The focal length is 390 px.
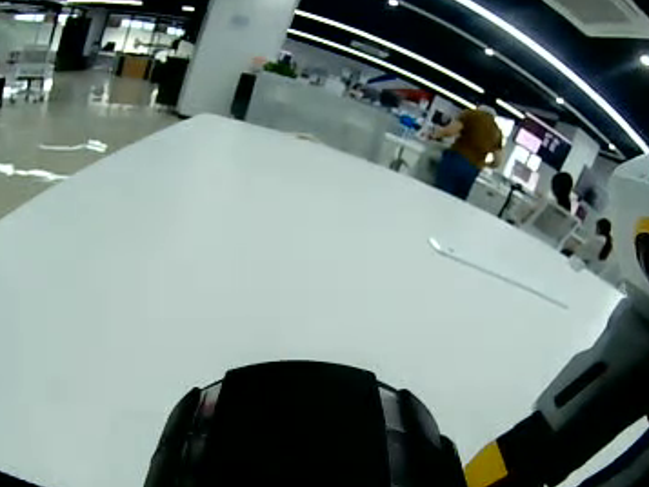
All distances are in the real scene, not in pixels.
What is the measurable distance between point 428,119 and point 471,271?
18.662ft

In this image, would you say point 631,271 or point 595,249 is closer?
point 631,271

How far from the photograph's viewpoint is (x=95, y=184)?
344 mm

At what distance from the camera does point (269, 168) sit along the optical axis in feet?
1.996

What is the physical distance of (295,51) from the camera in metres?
5.760

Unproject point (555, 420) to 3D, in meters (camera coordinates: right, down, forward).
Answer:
(0.094, 0.067, 0.123)

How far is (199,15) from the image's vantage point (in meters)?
5.062

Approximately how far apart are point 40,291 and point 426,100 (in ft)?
21.161

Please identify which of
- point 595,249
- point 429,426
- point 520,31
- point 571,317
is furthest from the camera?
point 520,31

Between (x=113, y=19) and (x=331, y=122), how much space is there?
591.2 centimetres

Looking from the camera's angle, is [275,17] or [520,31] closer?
[520,31]

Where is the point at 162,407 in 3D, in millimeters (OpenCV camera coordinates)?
(-73, 72, 151)

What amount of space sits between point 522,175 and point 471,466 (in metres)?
4.059

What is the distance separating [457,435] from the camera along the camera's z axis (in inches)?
7.95

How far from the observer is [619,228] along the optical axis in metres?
0.099

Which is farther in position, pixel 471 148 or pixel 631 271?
pixel 471 148

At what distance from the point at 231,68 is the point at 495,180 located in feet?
12.817

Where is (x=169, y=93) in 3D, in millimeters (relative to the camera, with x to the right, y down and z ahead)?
(-2261, -2339, 5202)

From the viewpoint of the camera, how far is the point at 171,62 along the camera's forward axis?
5.046m

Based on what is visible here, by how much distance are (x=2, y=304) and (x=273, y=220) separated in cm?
28.0

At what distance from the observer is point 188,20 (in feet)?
16.831

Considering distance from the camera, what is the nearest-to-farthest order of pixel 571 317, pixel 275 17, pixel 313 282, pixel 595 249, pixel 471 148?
pixel 313 282 → pixel 571 317 → pixel 471 148 → pixel 595 249 → pixel 275 17

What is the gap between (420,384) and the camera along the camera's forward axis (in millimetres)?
236
